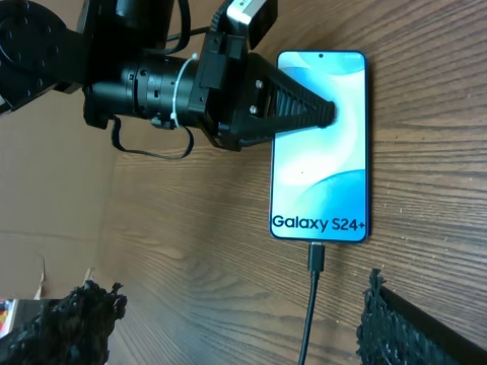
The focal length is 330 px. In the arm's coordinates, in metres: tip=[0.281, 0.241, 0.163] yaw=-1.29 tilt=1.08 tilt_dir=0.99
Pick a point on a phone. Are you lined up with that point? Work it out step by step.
Phone: at (320, 155)
Spot straight below the gripper: (462, 294)
Gap right in the picture ≈ -0.074 m
Gap up in the picture ≈ 0.105 m
Picture right, in the arm's axes = (cos(yaw), sin(yaw)) = (cos(-1.29), sin(-1.29)) = (0.277, -0.961)
Picture up, in the arm's axes = (-sin(yaw), cos(yaw)) = (0.961, 0.277)
Move = gap right × picture right + gap up × picture up = -0.074 × (0.277, -0.961) + 0.105 × (0.961, 0.277) = (0.080, 0.100) m
Goal = tip + move = (0.281, 0.241) + (0.080, 0.100) = (0.361, 0.341) m
Length of the move = √(0.080² + 0.100²) = 0.128 m
Lined up (within 0.02 m)? 0.128 ≥ 0.02, so no
